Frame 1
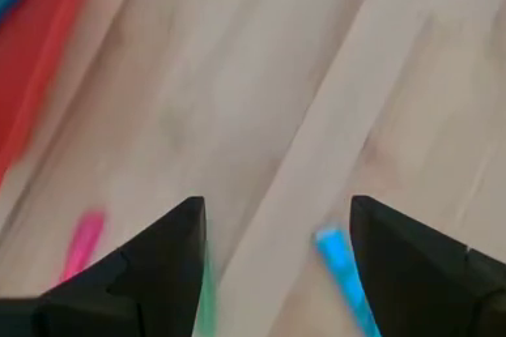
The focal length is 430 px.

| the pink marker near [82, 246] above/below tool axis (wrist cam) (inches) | 3.8 down |
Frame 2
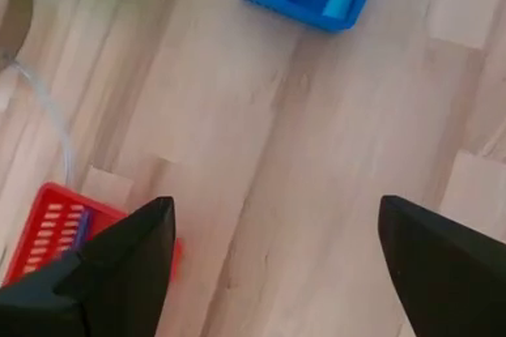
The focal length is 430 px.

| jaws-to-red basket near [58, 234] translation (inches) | 6.1 left; 4.8 down; 7.3 forward |
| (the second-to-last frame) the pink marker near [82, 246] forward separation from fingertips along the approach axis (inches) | 5.2 |
